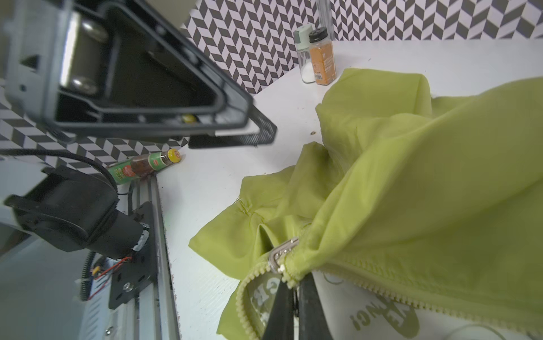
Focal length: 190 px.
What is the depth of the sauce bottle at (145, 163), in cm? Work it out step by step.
True span ≈ 4.9 cm
Opposite edges: (142, 155), (149, 174)
Span in the image = √((149 - 142)² + (174 - 155)²) = 20 px
Distance from the camera = focal length · true span / span in the image = 190 · 4.9 / 20 = 46.6 cm
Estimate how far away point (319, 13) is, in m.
0.666
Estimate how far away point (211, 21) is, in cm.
51.0
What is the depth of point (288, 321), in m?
0.064
